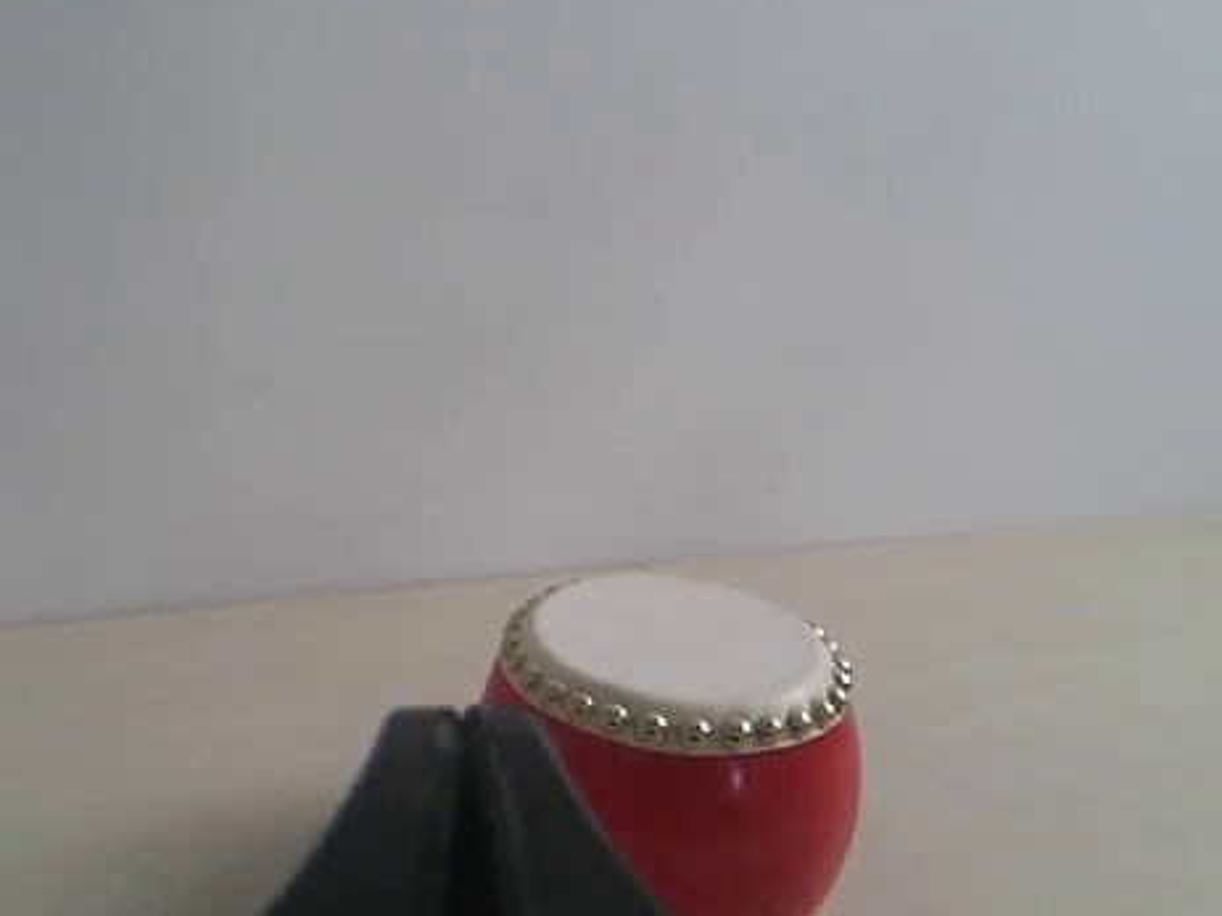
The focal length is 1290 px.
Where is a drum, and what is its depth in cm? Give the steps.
Position in the image: (695, 711)
Edges: (581, 581), (836, 874)
Span in pixels = sqrt((836 - 581)^2 + (874 - 581)^2) = 388 px
Actual span ≈ 13.5 cm
Distance from the camera = focal length * actual span / span in pixels = 1290 * 13.5 / 388 = 44.9 cm
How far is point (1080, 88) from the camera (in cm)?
77.9
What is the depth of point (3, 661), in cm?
64.9
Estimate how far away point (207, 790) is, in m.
0.55
